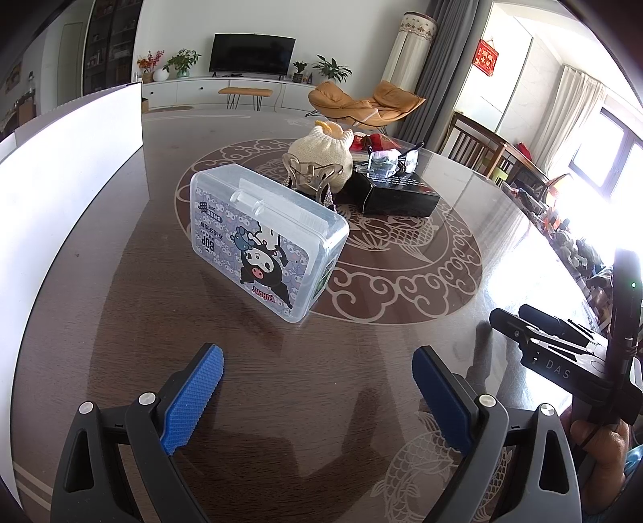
<question>Is point <336, 149> more remote from the camera than point <181, 323>? Write 1 for yes and 0 for no.</question>
<answer>1</answer>
<question>Could you estimate how far point <353, 366> is from the camera?</question>
<answer>13.1 cm</answer>
<question>Camera distance of point <403, 202>?</question>
<answer>23.7 cm</answer>
<question>the depth at point <136, 280>?</question>
<answer>12.9 cm</answer>
